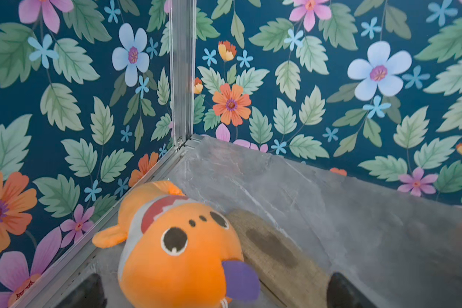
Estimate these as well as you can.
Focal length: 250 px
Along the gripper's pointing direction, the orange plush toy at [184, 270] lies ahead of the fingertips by 2.9 in.
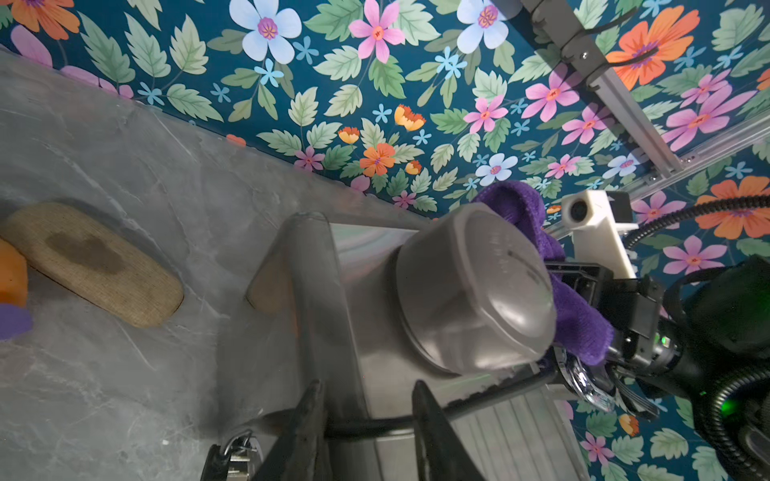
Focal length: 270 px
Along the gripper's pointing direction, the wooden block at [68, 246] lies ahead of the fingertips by 6.5 in.
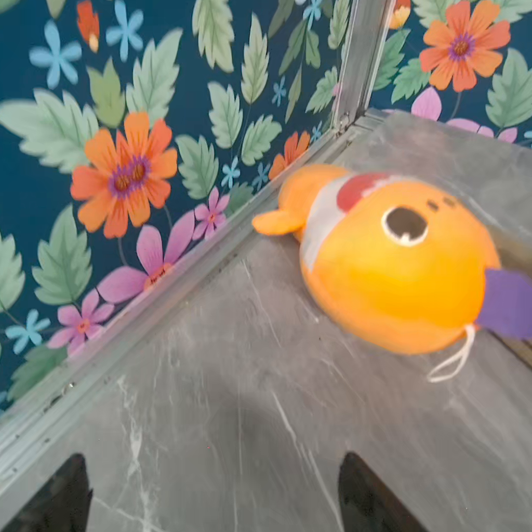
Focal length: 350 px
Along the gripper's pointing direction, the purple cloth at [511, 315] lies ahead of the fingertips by 3.5 in.
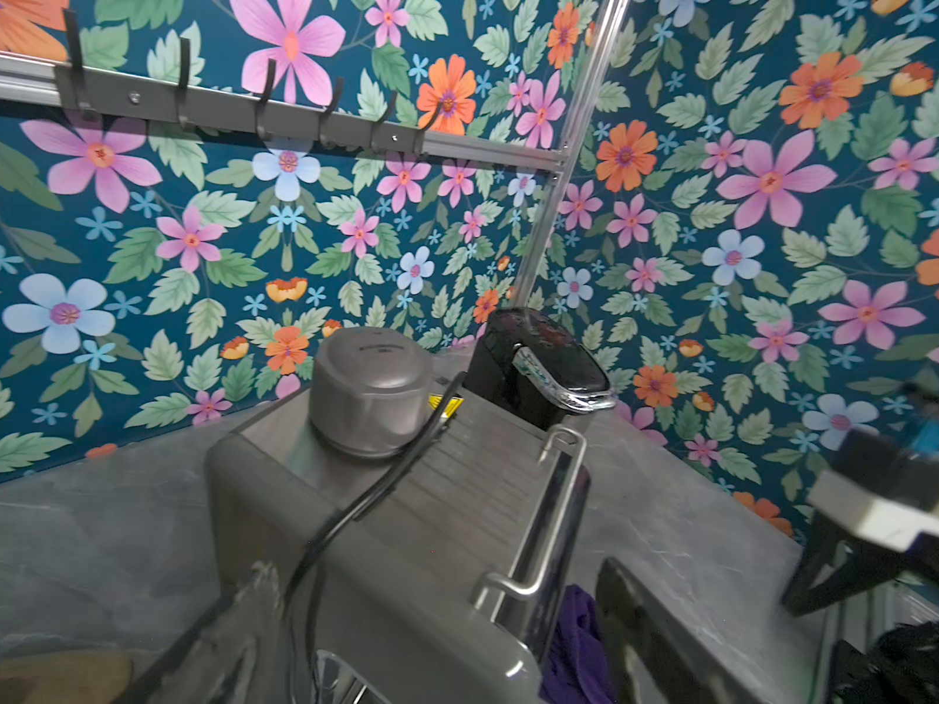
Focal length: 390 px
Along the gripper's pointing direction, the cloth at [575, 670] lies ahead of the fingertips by 5.6 in.
